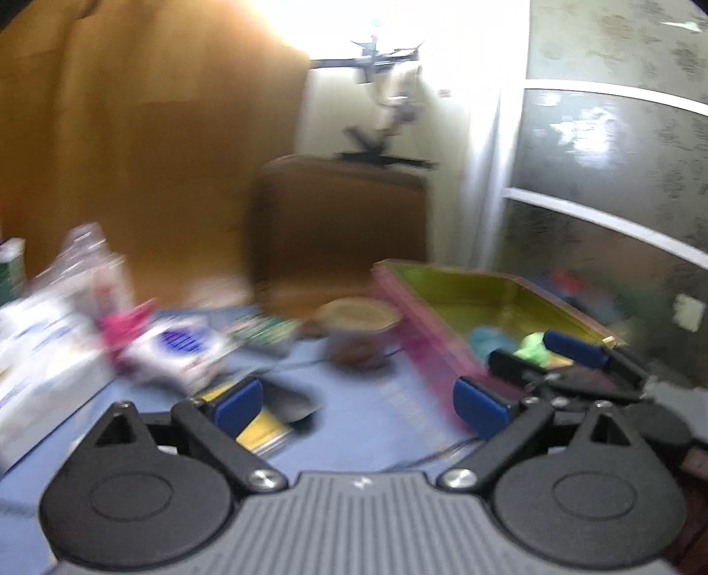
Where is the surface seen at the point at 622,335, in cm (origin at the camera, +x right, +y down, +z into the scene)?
(51.7, 6.3, 50.3)

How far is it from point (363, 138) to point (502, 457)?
0.610 metres

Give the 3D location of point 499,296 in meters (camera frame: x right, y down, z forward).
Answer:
(0.283, -0.017, 0.639)

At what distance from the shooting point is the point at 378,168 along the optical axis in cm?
59.6

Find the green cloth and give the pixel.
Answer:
[533, 347]

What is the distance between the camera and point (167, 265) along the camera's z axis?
0.472 meters

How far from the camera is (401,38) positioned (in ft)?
1.671

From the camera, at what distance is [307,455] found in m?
0.246

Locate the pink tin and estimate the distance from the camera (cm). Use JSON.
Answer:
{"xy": [425, 327], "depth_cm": 36.4}

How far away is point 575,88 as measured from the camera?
1.624 feet

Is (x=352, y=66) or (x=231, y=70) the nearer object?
(x=231, y=70)

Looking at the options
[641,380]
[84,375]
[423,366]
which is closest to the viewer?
[641,380]

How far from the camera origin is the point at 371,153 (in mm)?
587

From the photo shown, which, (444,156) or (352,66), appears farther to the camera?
(444,156)

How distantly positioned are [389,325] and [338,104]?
0.416 meters

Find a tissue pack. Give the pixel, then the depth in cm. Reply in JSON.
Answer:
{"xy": [177, 350], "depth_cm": 29.3}

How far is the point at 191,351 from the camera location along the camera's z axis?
0.296 m

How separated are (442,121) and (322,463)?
2.324 ft

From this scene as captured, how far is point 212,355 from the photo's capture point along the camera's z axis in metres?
0.302

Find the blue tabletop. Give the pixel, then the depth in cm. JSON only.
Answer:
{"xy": [363, 398], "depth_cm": 32.9}

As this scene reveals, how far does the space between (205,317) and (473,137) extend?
70.2cm
